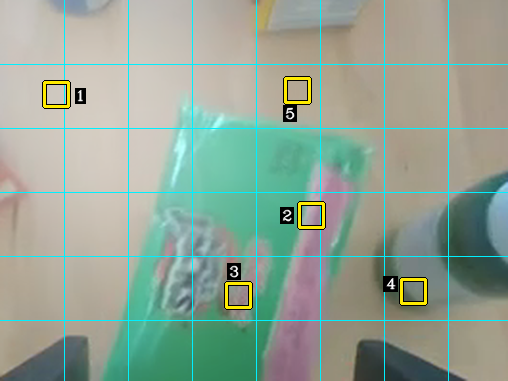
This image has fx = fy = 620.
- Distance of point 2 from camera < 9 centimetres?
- Nope.
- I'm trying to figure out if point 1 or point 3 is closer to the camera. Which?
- Point 3.
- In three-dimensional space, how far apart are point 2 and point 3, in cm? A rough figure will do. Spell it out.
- Two centimetres.
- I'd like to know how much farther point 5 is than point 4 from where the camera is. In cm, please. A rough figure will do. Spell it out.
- Four centimetres.
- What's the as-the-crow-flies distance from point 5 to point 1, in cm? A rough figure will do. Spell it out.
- Ten centimetres.
